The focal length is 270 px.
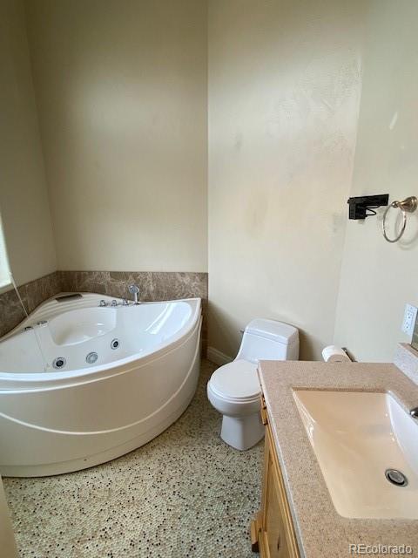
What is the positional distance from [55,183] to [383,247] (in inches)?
106

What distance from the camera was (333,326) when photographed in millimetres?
1842

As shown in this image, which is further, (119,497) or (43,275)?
(43,275)

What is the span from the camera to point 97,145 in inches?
95.5

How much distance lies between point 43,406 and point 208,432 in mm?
1068

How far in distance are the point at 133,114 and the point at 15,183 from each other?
1134 millimetres

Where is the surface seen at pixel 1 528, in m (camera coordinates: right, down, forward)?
(-0.65, 0.78, 0.84)

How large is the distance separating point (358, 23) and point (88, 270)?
2.70 meters

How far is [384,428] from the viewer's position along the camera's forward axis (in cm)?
92

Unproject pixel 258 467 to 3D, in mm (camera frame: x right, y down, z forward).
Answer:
(299, 1146, 1640)

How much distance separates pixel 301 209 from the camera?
1844 millimetres

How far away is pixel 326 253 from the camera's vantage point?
1.78 m

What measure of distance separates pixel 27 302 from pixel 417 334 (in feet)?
8.62

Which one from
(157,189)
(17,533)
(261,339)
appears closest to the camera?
(17,533)

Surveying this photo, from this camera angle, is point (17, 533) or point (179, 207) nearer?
point (17, 533)

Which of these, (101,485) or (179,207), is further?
(179,207)

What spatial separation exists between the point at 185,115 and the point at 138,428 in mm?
2462

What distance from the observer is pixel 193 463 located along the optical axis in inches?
65.8

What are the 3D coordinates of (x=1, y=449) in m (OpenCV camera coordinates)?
(-1.18, 0.97, 1.53)

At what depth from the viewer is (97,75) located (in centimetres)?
229

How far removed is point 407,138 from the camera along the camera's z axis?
1.11 metres

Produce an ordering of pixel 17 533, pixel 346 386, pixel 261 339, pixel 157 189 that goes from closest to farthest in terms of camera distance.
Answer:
1. pixel 346 386
2. pixel 17 533
3. pixel 261 339
4. pixel 157 189

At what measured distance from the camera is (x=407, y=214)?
1.11m
